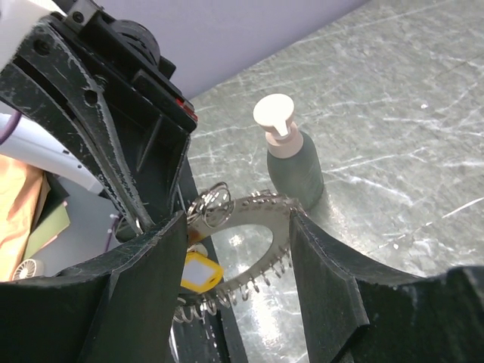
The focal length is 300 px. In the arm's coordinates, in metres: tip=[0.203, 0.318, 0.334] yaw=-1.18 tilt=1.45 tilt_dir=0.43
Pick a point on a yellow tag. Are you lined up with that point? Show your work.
Yellow tag: at (202, 275)
Where the gripper would land if lowered vertically: (322, 313)
Offset right in the image ≈ -0.036 m
Offset up in the image ≈ -0.017 m (measured in the arm's xy plane; from this camera angle, the point appears above the landing spot)
Image right, in the arm's axes = (cos(yaw), sin(yaw)) = (cos(-1.18), sin(-1.18)) = (0.381, -0.925)
Image up, in the arm's axes = (-sin(yaw), cos(yaw)) = (0.925, 0.381)
Move = offset right * image right + offset up * image up = -0.036 * (0.381, -0.925) + (-0.017) * (0.925, 0.381) = (-0.029, 0.027) m
Goal = tip + move = (0.203, 0.318) + (-0.029, 0.027) = (0.174, 0.345) m
Distance to move = sqrt((-0.029)^2 + 0.027^2) = 0.040 m
Lined up (within 0.02 m)? 0.040 >= 0.02, so no
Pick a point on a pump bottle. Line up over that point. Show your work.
Pump bottle: at (293, 160)
Where the gripper would land if lowered vertically: (322, 313)
Offset right in the image ≈ 0.001 m
Offset up in the image ≈ 0.163 m
Image right, in the arm's axes = (cos(yaw), sin(yaw)) = (cos(-1.18), sin(-1.18)) = (0.381, -0.925)
Image up, in the arm's axes = (-sin(yaw), cos(yaw)) = (0.925, 0.381)
Move = offset right * image right + offset up * image up = 0.001 * (0.381, -0.925) + 0.163 * (0.925, 0.381) = (0.151, 0.061) m
Goal = tip + move = (0.203, 0.318) + (0.151, 0.061) = (0.354, 0.379) m
Distance to move = sqrt(0.151^2 + 0.061^2) = 0.163 m
Lined up before moving (within 0.02 m)? 0.163 >= 0.02, so no
